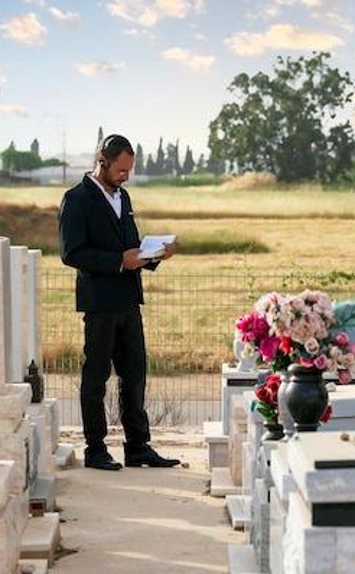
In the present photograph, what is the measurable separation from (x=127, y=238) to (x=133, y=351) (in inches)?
24.7

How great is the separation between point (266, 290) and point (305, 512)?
46.8 feet

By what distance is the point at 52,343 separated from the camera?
13.7m

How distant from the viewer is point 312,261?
21825mm

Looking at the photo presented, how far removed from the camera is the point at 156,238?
7276 mm

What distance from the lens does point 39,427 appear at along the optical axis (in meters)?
6.91

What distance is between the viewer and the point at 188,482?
7391 millimetres

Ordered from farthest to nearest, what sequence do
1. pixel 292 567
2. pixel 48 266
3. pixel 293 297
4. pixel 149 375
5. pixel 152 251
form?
pixel 48 266
pixel 149 375
pixel 152 251
pixel 293 297
pixel 292 567

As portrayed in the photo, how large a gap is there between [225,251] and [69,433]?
40.9 ft

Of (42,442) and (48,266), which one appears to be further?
(48,266)

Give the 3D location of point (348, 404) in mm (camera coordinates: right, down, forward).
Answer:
(711, 488, 5703)

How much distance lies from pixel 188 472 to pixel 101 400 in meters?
0.63

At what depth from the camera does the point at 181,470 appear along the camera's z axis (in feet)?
25.3

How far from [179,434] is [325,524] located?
18.6ft

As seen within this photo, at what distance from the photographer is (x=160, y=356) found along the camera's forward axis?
1380cm

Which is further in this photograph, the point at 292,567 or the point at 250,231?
the point at 250,231

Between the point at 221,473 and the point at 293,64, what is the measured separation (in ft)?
60.0

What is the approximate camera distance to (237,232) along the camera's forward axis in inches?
867

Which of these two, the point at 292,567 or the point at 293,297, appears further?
the point at 293,297

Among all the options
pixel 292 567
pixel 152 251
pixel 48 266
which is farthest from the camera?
pixel 48 266

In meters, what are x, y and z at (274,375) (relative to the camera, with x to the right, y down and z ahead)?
(0.38, 0.35, 5.34)

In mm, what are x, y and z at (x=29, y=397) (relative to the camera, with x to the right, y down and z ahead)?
(-680, 507, 6268)

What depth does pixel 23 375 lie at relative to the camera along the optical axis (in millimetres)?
7283
